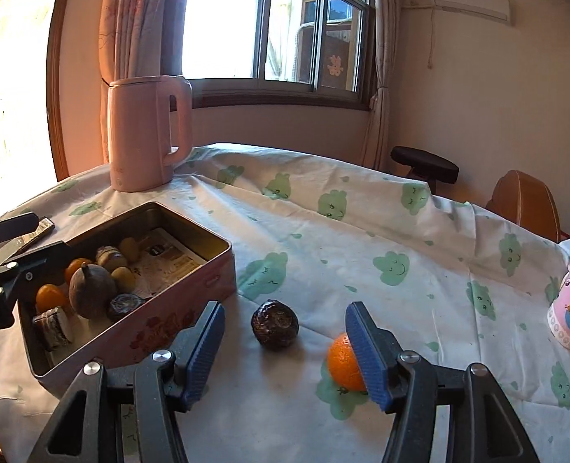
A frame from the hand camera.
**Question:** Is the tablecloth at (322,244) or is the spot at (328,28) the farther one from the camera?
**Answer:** spot at (328,28)

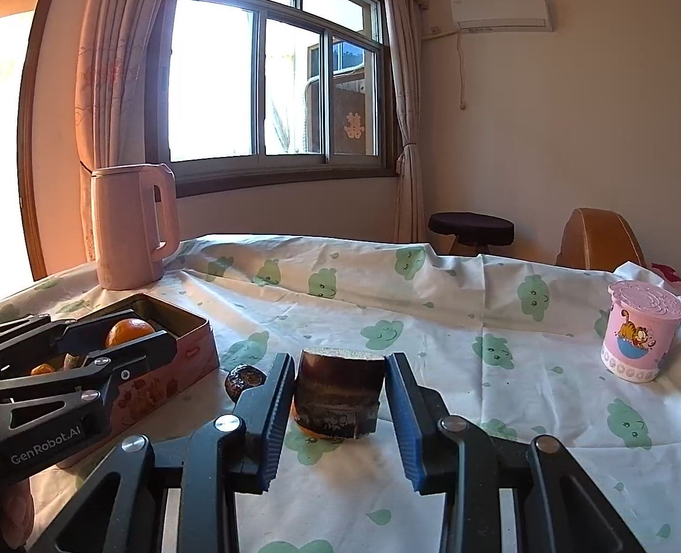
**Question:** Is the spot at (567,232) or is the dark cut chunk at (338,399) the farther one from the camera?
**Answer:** spot at (567,232)

